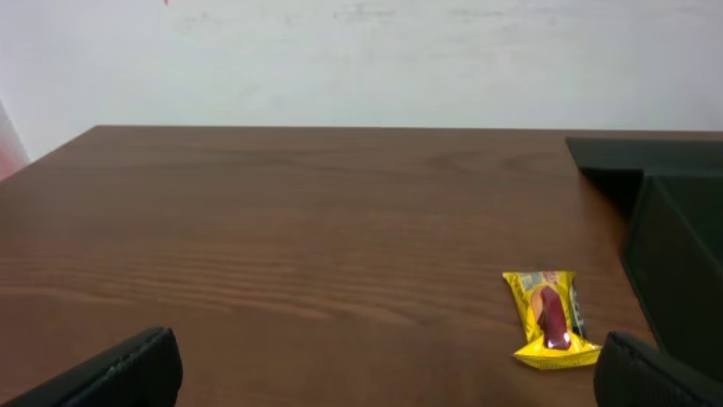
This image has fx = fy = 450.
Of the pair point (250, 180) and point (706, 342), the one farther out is point (250, 180).
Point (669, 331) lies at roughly 277 millimeters from the camera.
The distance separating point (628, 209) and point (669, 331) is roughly 171 millimeters.
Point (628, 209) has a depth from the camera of 418 millimeters.
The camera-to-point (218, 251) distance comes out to 412 millimeters.
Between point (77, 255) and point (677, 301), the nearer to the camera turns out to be point (677, 301).
